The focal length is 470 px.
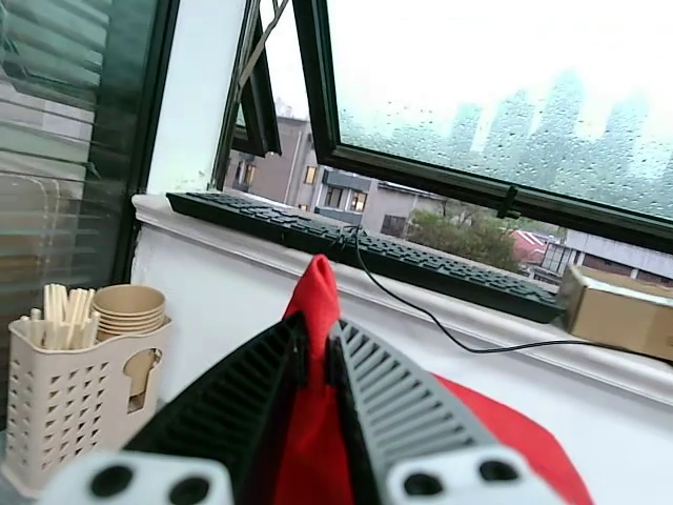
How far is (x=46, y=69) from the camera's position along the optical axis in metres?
0.56

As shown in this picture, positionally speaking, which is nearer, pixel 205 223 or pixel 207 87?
pixel 205 223

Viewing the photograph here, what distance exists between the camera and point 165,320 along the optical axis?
596 millimetres

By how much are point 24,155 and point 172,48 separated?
9.37 inches

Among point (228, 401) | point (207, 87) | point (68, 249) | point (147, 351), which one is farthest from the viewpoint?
point (207, 87)

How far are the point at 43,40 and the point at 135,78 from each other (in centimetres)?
11.4

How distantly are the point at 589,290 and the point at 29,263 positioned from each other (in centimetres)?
63.7

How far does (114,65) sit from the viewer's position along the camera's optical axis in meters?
0.62

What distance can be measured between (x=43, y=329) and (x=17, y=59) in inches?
11.93

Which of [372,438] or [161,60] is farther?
[161,60]

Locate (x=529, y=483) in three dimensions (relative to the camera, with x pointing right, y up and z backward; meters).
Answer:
(0.029, -0.034, -0.071)

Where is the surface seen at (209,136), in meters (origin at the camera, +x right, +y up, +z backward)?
(-0.203, 0.187, -0.760)

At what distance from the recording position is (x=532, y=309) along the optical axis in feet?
1.57

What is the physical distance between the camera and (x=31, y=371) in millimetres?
451

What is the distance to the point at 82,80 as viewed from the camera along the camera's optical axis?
0.61 metres

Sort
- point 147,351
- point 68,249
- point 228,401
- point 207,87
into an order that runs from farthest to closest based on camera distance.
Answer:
point 207,87 → point 68,249 → point 147,351 → point 228,401

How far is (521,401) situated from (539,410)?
0.063ft

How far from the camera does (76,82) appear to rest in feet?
1.97

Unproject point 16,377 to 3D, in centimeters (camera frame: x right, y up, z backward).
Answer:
(-31.4, -12.1, -46.6)

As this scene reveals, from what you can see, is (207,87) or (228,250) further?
(207,87)

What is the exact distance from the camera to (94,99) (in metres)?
0.62

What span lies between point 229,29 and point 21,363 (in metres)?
0.55

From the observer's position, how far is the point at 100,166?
0.64m
